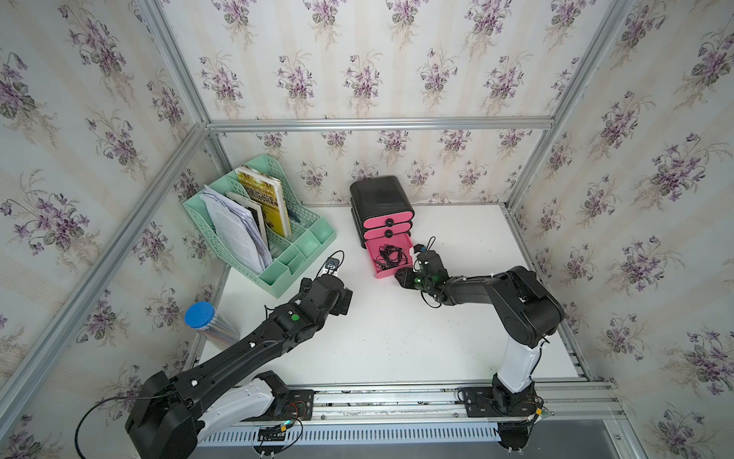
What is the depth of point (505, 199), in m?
1.261
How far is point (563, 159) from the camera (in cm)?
96.1
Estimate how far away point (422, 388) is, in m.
0.782
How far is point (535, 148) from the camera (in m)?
1.052
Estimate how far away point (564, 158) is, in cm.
95.3
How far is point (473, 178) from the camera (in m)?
1.186
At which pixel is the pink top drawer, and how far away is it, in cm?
(388, 220), 96.9 cm
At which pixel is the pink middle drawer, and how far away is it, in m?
(388, 231), 1.014 m
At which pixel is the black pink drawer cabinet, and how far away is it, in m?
(381, 207), 0.979 m
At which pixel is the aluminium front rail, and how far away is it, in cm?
(392, 403), 76.5 cm
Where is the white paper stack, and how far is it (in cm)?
(251, 248), 87.6 cm
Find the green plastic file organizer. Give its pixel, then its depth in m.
(292, 256), 0.991 m
